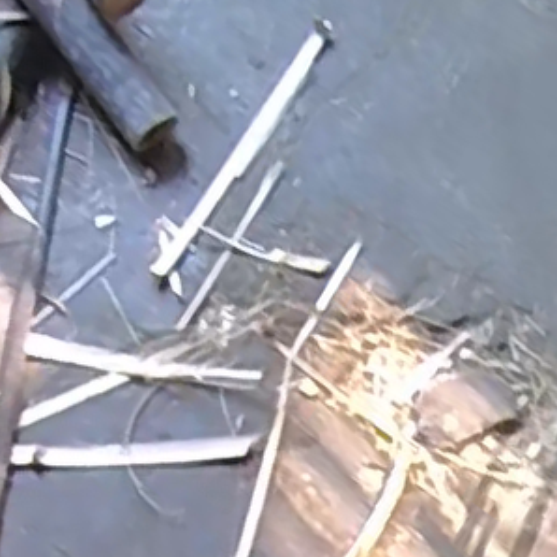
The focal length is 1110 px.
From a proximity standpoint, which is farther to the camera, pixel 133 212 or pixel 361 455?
pixel 133 212

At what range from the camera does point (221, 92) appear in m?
1.49

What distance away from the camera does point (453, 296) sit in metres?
1.36

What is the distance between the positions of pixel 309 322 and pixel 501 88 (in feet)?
1.43

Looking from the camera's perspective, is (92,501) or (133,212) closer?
(92,501)

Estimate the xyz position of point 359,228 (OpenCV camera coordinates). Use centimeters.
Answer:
(10.3, -6.3, 140.5)

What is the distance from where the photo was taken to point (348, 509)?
1238 mm

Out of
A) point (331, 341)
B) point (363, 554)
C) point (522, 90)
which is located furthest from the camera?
point (522, 90)

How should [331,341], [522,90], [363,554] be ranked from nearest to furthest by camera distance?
[363,554] < [331,341] < [522,90]

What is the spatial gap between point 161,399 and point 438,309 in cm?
35.0

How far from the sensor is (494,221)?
1.41 metres

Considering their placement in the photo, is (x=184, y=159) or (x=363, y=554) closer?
(x=363, y=554)

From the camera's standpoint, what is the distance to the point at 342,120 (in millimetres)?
1471

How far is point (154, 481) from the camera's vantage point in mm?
1264

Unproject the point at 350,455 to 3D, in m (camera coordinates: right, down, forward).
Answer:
(0.082, 0.200, 1.273)

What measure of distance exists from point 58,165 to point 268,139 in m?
0.28

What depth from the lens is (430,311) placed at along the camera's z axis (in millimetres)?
1354

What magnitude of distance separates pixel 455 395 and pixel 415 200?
26.4 centimetres

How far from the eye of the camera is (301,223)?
1418 millimetres

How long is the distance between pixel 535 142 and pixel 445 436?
42.4cm

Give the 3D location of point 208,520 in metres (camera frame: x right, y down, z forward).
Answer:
(-0.077, 0.267, 1.246)

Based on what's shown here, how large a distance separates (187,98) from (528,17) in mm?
499

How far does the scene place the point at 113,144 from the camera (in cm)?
146.2
